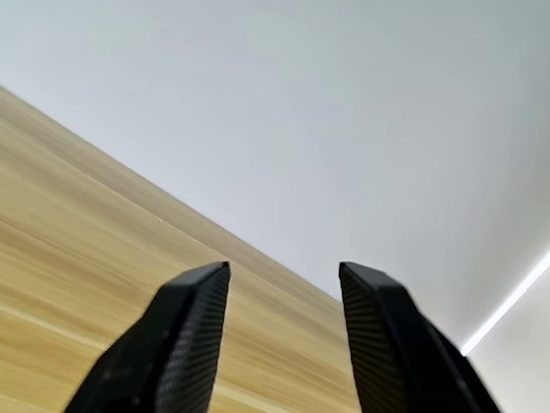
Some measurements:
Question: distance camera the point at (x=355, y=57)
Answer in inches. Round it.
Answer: Approx. 24 in.

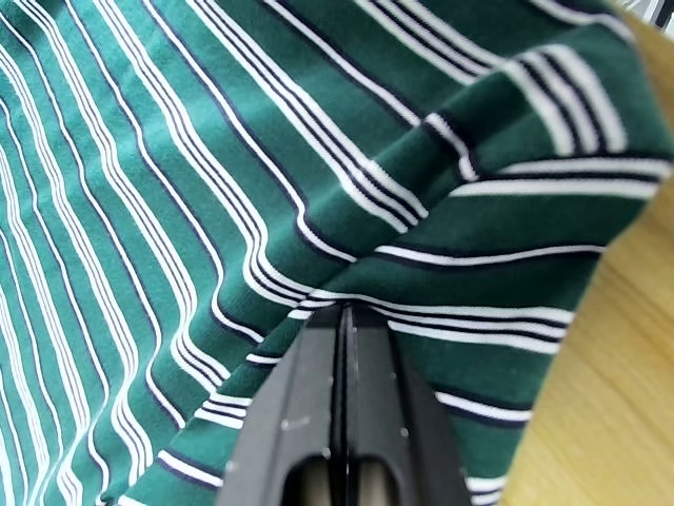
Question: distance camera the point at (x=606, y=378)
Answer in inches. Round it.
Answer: Approx. 4 in.

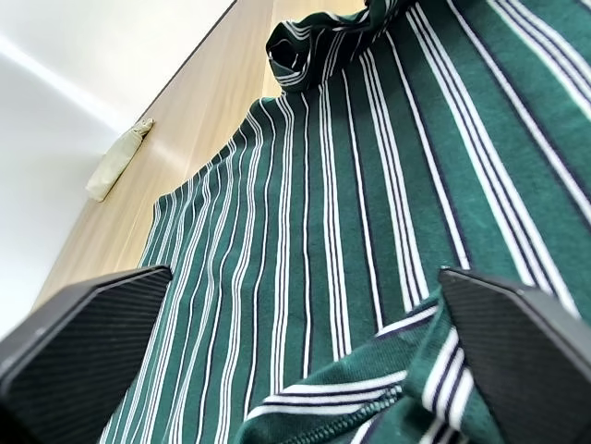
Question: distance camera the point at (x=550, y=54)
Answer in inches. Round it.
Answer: Approx. 4 in.

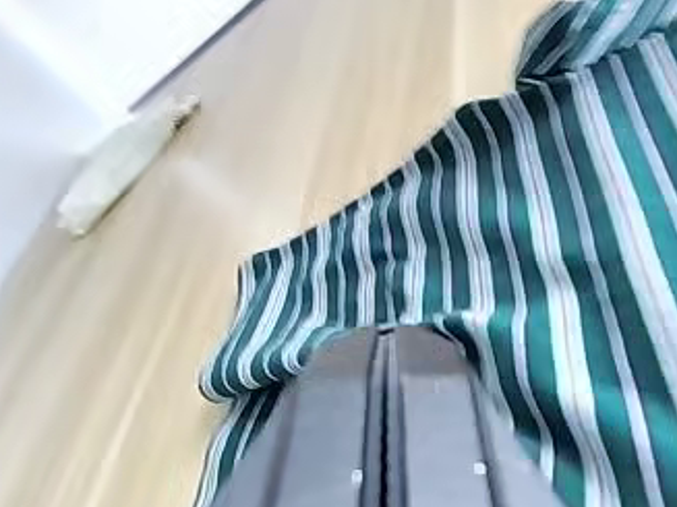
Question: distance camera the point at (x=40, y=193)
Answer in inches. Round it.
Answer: Approx. 36 in.

